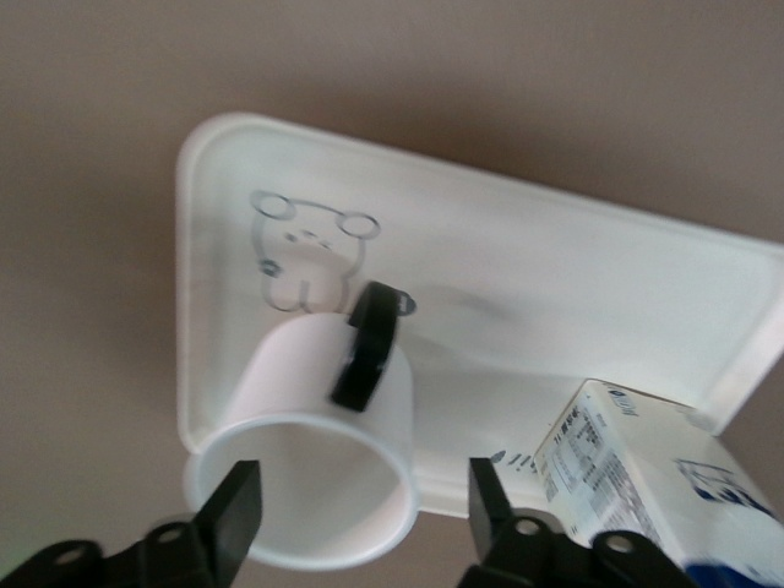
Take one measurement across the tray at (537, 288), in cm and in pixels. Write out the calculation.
Physical size ≈ 31.3 cm
Opposite edges: (178, 272), (736, 410)
Apparent size = sqrt((736 - 178)^2 + (410 - 272)^2) = 575 px
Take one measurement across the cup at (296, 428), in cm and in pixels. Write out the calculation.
Physical size ≈ 8.5 cm
Opposite edges: (213, 433), (412, 422)
Apparent size = sqrt((412 - 213)^2 + (433 - 422)^2) = 199 px
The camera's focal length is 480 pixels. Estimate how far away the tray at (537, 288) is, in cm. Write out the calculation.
Depth = focal length * physical size / apparent size = 480 * 31.3 / 575 = 26.1 cm
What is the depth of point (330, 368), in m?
0.21
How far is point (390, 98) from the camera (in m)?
0.20
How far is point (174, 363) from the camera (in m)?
0.28
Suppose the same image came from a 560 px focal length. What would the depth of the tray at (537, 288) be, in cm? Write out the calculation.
Depth = focal length * physical size / apparent size = 560 * 31.3 / 575 = 30.5 cm
